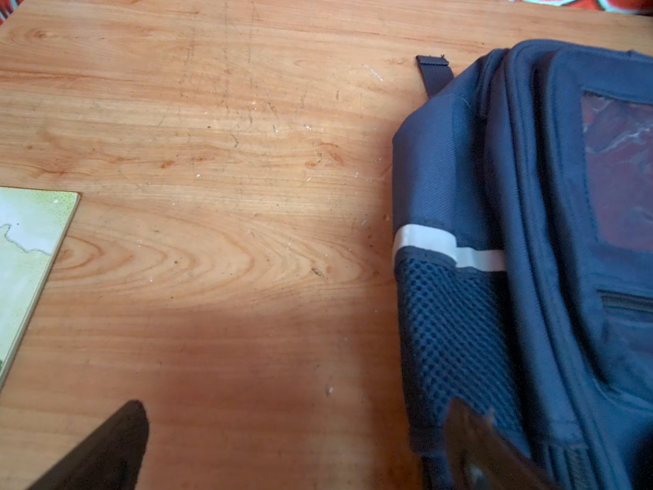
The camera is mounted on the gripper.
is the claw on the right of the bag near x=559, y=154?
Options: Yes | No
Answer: No
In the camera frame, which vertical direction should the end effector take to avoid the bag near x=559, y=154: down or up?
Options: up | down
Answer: down
